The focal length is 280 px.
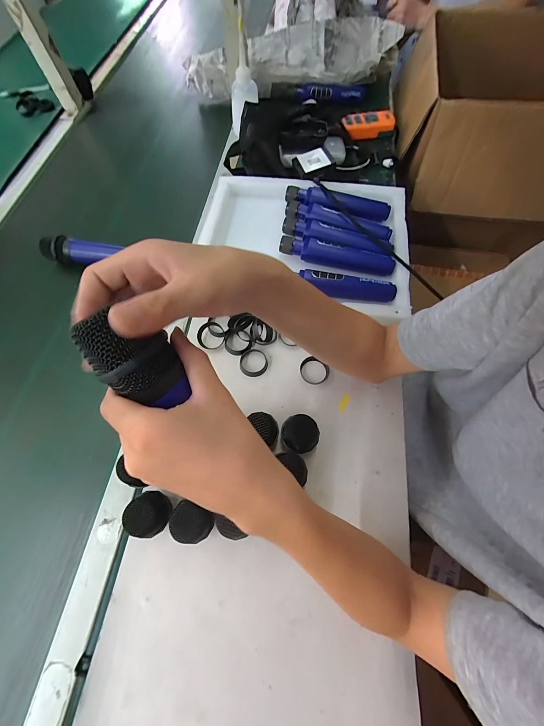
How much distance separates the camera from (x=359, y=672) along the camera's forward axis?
29.9cm

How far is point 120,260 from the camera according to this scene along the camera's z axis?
186 millimetres

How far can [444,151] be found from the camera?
0.586 m

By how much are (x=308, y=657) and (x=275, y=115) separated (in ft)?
2.978

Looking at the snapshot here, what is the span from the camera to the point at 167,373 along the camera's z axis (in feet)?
0.604

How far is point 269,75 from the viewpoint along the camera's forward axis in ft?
2.288

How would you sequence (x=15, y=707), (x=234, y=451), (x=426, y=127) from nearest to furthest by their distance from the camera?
(x=234, y=451) → (x=15, y=707) → (x=426, y=127)

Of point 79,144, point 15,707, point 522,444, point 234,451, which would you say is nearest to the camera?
point 234,451

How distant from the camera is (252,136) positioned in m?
0.572

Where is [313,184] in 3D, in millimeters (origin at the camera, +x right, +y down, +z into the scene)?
(79, -334, 523)

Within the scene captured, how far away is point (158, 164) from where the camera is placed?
35.26 inches

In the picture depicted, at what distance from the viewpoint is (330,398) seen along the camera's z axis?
1.367 ft

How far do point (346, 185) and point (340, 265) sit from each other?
0.585 feet

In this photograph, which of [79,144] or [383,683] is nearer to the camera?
[383,683]

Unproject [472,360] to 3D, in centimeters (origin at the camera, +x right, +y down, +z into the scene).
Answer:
(20.7, -0.3, 28.9)

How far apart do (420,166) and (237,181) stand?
41.1 cm

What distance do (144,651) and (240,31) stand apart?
40.39 inches

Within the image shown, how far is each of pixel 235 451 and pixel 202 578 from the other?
0.888 ft

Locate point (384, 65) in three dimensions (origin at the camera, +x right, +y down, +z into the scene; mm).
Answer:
(286, -754, 709)

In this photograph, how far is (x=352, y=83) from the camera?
705 millimetres

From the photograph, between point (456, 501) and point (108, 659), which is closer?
point (108, 659)

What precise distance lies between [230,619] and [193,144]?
1.132 meters
